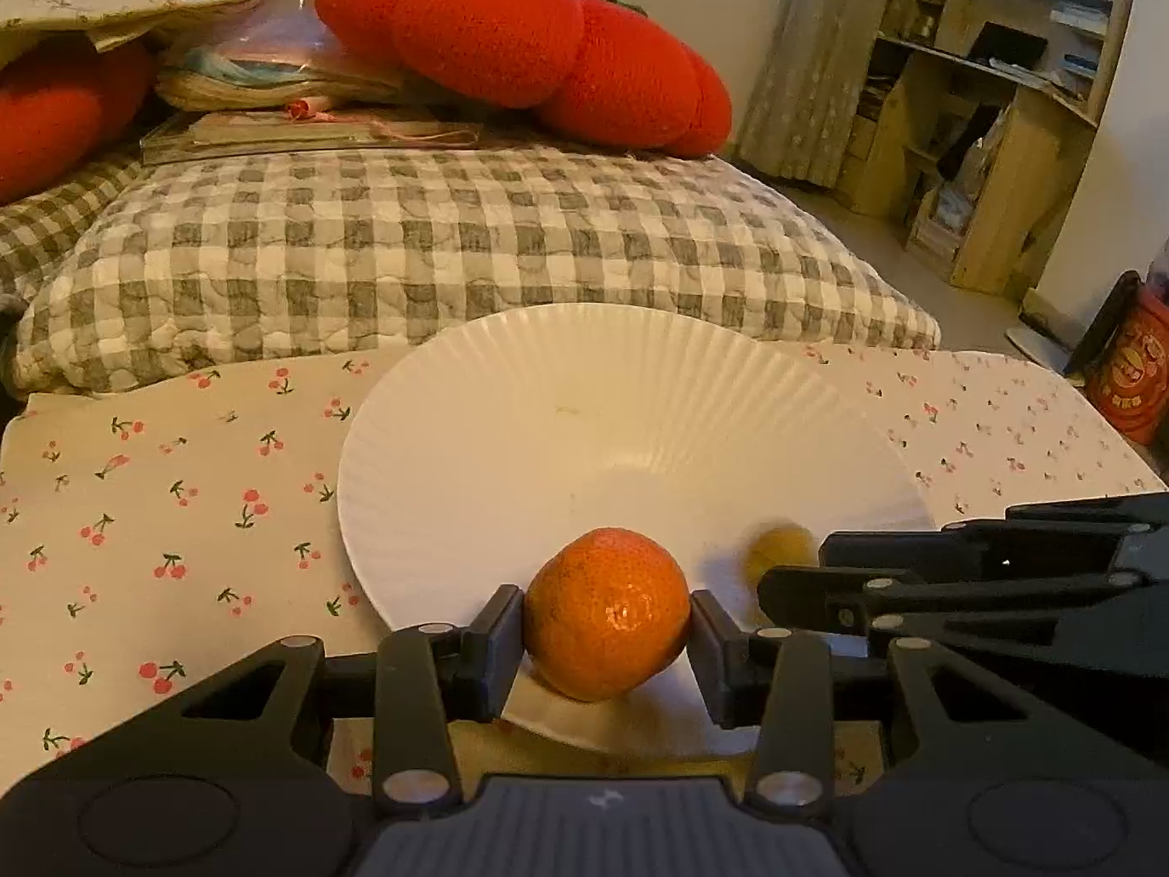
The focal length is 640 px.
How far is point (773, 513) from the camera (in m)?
0.246
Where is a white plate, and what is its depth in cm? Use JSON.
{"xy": [540, 425], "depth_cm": 25.7}
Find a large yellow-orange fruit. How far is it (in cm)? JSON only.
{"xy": [606, 610], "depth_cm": 13.2}
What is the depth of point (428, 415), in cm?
22.7
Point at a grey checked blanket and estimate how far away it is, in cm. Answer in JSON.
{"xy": [304, 253], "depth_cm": 27.3}
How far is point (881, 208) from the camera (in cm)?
211.6
